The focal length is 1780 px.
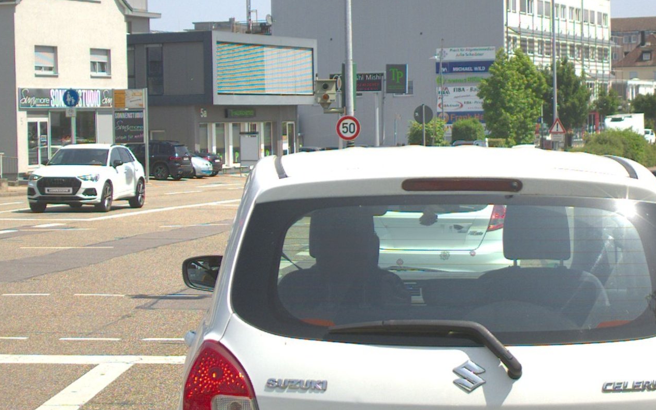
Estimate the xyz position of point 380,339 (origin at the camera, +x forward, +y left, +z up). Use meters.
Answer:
(4.80, -0.14, -0.36)

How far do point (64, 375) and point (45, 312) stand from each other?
180 inches

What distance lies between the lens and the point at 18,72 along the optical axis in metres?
75.3

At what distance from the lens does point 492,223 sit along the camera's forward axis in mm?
4543

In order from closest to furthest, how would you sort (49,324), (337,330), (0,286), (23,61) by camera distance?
(337,330), (49,324), (0,286), (23,61)

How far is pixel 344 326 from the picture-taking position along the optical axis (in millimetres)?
5300

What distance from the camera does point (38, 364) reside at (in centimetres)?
1257

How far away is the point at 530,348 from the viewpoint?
477 cm

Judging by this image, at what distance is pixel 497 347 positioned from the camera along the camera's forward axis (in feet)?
14.9

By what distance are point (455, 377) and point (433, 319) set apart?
14.6 inches

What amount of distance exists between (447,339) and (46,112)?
72.8 meters

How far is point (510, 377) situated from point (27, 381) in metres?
7.80

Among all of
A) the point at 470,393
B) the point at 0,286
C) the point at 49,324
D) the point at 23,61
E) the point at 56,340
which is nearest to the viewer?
the point at 470,393

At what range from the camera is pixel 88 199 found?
40924 mm

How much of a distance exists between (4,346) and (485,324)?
368 inches

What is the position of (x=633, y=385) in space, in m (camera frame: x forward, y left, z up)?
(4.42, -0.76, -0.45)

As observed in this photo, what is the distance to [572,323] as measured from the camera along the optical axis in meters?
4.78

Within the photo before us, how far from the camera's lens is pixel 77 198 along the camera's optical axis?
40.8m

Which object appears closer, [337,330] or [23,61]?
[337,330]

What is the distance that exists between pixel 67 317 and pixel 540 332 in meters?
11.5

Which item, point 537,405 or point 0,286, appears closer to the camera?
point 537,405

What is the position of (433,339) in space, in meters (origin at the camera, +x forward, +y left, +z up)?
(4.81, -0.29, -0.36)
